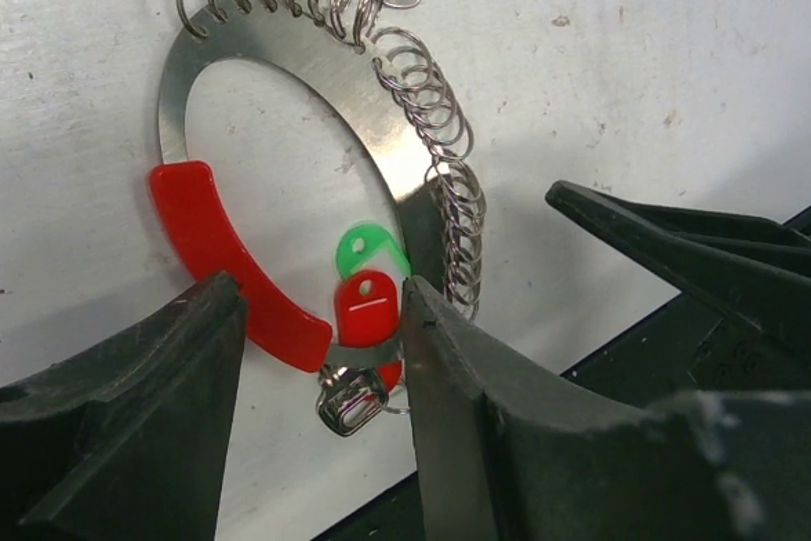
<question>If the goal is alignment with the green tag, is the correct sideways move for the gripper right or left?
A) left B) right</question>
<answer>B</answer>
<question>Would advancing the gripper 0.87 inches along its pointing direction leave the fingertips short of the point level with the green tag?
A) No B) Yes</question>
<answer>B</answer>
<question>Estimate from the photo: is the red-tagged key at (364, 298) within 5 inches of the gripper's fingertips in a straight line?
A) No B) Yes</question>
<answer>B</answer>
